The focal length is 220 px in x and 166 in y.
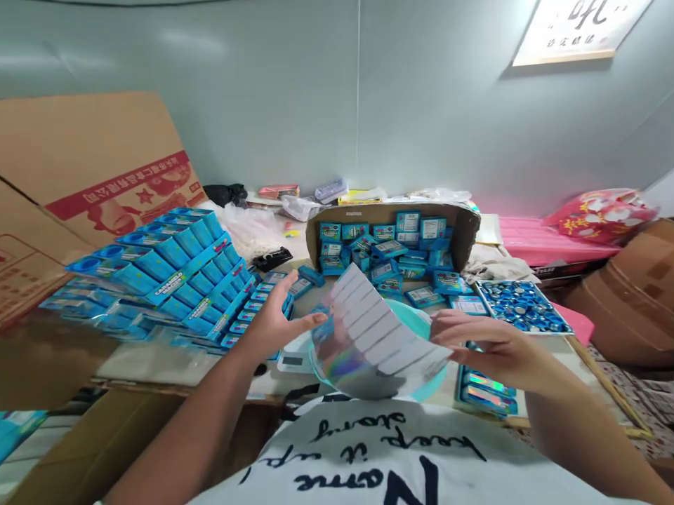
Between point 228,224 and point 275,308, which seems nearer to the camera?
point 275,308

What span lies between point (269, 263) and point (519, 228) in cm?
139.9

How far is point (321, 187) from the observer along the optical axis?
48.28 inches

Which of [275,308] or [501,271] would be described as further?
[501,271]

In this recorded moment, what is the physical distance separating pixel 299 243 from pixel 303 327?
79.0 cm

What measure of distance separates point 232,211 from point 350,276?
72.1cm

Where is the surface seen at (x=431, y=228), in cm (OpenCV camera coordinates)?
(32.1, -10.7, 75.0)

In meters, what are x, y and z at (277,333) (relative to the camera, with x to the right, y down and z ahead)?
(-0.074, 0.135, 0.272)

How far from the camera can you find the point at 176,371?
0.625 metres

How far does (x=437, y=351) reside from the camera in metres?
0.209

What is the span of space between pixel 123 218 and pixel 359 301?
0.789 meters

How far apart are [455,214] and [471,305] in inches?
15.75

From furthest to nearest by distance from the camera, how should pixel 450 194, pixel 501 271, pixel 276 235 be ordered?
1. pixel 450 194
2. pixel 276 235
3. pixel 501 271

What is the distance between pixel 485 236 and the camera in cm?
94.3

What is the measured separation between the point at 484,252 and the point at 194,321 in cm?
100.0

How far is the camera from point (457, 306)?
0.686m

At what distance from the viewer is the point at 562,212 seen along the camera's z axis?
1219 mm

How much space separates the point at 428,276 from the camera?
0.780 meters

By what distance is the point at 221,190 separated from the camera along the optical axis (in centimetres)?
118.7

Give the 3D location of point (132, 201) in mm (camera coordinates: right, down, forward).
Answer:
(-623, -207, 653)

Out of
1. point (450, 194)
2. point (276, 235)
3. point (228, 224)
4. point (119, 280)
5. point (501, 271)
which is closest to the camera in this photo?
point (119, 280)

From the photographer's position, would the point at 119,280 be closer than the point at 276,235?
Yes

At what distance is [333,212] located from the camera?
31.44 inches
